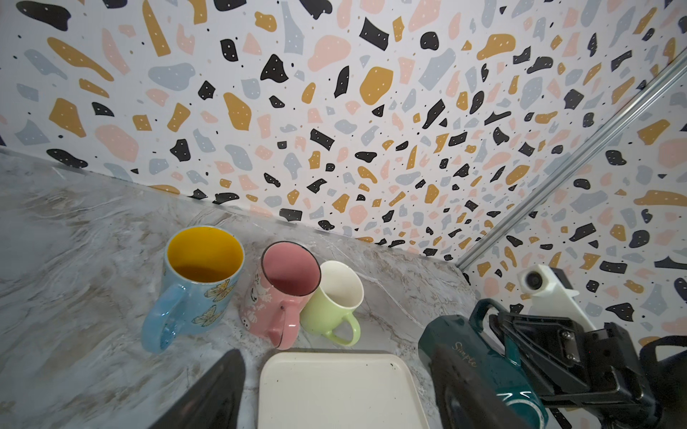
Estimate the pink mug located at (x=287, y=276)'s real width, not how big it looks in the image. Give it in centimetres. 7.0 centimetres.
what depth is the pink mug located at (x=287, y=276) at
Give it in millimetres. 383 millimetres.
